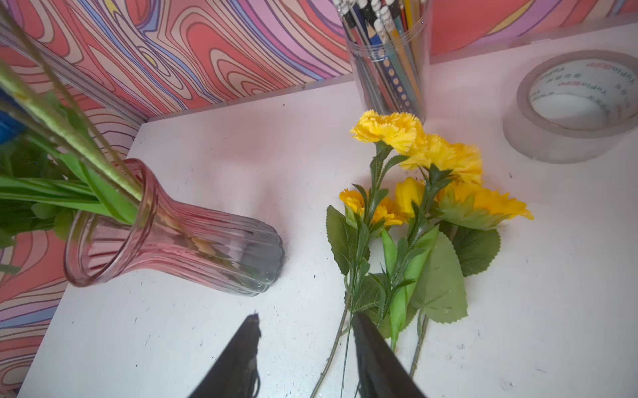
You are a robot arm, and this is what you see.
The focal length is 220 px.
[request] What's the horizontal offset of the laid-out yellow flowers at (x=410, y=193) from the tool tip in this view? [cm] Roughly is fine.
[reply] Looks like 11 cm right.
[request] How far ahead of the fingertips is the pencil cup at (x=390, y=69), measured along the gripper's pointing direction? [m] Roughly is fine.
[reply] 0.21 m or so.
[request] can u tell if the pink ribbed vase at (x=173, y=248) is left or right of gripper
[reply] Left, judging by the image.
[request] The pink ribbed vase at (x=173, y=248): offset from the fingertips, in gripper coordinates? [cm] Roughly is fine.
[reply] Move the gripper 12 cm left, 4 cm down and 10 cm forward.
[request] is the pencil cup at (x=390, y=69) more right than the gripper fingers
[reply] Yes.
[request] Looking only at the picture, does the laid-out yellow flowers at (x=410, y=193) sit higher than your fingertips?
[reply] Yes.
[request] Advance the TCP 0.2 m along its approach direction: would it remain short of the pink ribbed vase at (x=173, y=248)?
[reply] No.
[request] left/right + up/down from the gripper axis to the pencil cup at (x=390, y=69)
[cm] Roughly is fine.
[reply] The sideways and vertical offset from the gripper's axis to the pencil cup at (x=390, y=69) is 9 cm right and 10 cm up.
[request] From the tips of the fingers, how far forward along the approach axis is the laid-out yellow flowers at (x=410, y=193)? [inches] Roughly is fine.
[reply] Around 6 in to go.
